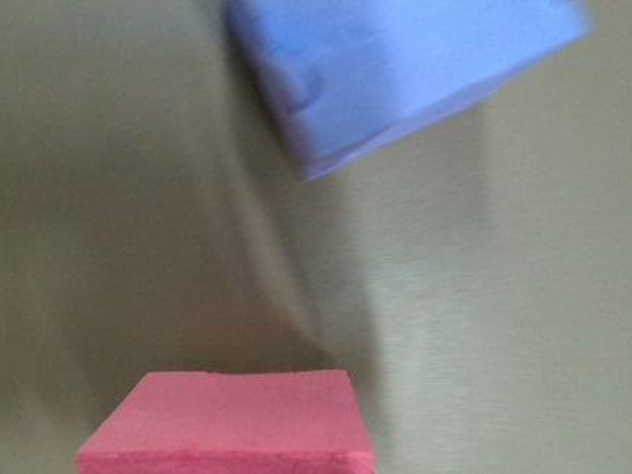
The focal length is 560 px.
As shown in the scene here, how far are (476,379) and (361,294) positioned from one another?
45 mm

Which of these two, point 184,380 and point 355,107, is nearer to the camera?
point 355,107

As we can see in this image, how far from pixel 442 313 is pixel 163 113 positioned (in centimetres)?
10.4

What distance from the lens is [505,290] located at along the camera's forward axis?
0.18 m

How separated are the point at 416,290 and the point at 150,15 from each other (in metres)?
0.11

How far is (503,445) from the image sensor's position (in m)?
0.18

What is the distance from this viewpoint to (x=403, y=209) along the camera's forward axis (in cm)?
17.3

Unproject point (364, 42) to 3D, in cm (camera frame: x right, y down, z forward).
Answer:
(0.9, -3.8, 11.5)

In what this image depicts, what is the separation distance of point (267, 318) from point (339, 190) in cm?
4.5

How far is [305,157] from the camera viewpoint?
130 millimetres

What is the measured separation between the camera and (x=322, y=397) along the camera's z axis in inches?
5.86

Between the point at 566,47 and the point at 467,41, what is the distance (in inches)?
2.93

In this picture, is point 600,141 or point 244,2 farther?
point 600,141

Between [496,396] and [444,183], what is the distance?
6.9 centimetres

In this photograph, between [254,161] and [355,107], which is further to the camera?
[254,161]

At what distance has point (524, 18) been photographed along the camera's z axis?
0.383 ft

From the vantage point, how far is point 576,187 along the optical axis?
0.18 m

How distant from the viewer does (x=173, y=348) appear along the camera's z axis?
0.17 metres

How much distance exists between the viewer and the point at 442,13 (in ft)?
0.38

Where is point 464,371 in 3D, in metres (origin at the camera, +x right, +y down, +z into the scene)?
(0.046, 0.042, 0.176)

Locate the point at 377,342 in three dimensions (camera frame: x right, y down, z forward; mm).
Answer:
(19, 33, 174)
